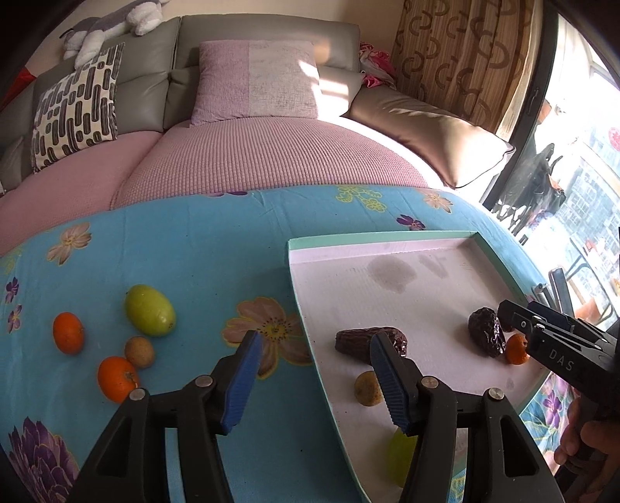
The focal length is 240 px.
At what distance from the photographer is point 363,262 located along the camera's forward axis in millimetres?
252

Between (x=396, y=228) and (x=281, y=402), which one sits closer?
(x=281, y=402)

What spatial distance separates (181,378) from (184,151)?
17.05 inches

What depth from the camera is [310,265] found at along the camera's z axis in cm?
23.7

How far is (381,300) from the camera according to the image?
0.733ft

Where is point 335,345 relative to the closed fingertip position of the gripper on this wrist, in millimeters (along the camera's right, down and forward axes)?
(17, 21, 48)

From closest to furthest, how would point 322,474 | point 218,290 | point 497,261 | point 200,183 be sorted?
point 322,474
point 218,290
point 497,261
point 200,183

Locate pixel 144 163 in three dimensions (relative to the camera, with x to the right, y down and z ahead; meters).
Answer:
(-0.354, -0.228, 0.364)

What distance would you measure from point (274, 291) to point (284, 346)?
5.5 centimetres

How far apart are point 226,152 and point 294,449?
456mm

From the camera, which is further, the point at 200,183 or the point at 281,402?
the point at 200,183

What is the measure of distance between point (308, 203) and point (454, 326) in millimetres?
236

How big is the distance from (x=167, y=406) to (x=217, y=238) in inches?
8.22

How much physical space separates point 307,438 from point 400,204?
13.68 inches

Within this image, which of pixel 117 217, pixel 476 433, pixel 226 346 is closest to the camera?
pixel 476 433

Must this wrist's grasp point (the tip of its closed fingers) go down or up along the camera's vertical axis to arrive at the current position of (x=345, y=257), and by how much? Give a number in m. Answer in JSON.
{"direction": "up", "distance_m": 0.052}

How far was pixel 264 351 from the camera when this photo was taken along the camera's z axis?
0.178 metres

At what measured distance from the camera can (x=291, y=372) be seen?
0.170m

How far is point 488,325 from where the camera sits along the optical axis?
186mm

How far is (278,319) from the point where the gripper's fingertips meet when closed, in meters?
0.075

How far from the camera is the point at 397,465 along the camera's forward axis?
4.47 inches

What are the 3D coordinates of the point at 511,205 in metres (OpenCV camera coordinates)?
(1.185, -0.408, 1.022)

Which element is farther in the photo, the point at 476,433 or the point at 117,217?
the point at 117,217

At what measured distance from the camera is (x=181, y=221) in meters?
0.250

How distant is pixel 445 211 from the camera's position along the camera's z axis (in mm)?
377

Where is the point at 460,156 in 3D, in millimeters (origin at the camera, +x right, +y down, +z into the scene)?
(385, -307, 485)

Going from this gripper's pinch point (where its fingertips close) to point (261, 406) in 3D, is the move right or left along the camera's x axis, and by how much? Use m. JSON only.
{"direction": "left", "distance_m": 0.037}
